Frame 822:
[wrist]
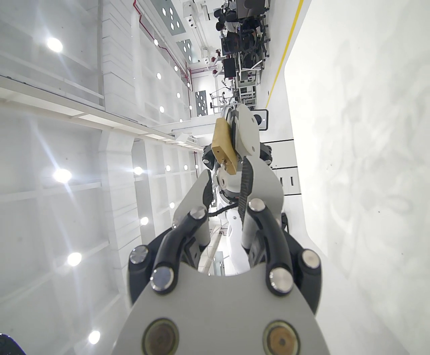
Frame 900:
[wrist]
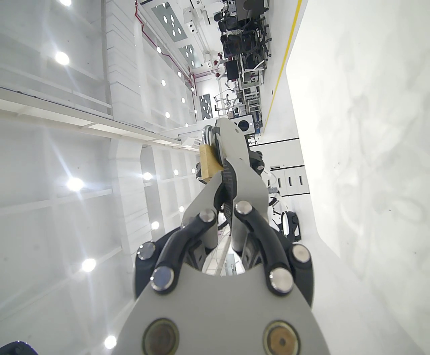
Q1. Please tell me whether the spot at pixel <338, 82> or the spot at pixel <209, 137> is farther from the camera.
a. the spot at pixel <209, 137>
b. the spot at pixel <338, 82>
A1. b.

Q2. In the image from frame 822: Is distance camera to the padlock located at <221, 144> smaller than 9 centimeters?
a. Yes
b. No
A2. b.

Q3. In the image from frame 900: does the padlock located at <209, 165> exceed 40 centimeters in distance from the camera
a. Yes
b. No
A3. b.

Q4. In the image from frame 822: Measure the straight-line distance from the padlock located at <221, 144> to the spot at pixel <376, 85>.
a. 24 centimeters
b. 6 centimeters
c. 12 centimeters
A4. a.

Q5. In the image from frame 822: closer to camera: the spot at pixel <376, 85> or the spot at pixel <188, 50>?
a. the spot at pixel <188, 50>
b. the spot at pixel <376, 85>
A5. b.

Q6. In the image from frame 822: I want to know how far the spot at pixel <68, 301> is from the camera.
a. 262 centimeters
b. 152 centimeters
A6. a.

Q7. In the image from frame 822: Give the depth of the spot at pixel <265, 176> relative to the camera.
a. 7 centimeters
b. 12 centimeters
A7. b.

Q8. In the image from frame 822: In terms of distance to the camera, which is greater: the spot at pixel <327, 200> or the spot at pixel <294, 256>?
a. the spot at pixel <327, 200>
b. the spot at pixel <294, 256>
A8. a.

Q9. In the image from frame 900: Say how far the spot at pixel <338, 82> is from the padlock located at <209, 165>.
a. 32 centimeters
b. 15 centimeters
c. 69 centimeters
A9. a.

